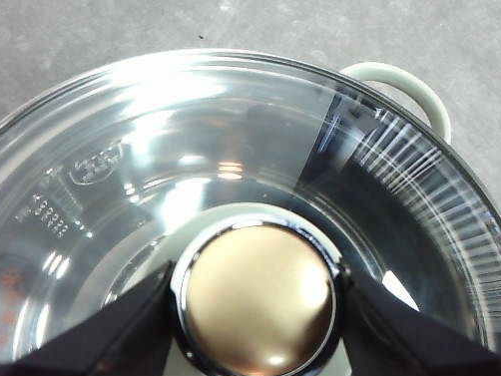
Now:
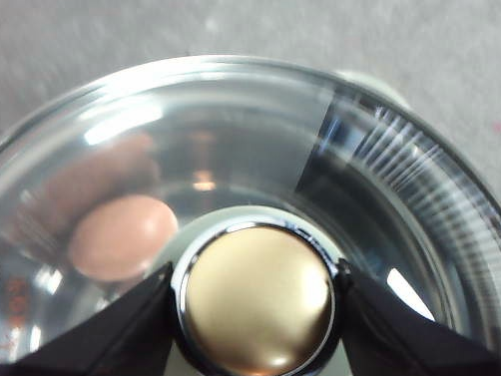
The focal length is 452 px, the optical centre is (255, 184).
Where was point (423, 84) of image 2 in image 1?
[440, 81]
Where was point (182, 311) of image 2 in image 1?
moved
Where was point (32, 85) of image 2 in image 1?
[38, 61]
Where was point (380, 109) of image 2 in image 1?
moved
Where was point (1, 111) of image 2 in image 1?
[5, 86]
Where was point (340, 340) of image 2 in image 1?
on the gripper
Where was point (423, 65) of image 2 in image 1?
[440, 62]
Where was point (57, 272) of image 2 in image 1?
[70, 261]
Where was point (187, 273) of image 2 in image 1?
moved
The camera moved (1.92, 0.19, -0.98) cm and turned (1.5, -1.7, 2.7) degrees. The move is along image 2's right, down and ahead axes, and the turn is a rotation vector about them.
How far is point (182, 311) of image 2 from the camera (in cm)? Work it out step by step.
Same point in image 1: it moved, so can't triangulate
Depth by eye: about 10.7 cm
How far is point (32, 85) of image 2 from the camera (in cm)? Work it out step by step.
Same point in image 1: (38, 61)
Lens distortion: small
Corrected for the turn = (38, 61) rotated by (-1.5, 1.7, -2.7) degrees = (50, 85)
Disparity in x = 50 - 32 = 18 px
Pixels from centre = 50 - 255 = -205 px
Depth = (focal length * move right - pixels from centre * move ahead) / disparity = (452 * 1.92 - (-205) * (-0.98)) / 18 = (867.84 - 200.9) / 18 = 666.94 / 18 = 37.1 cm
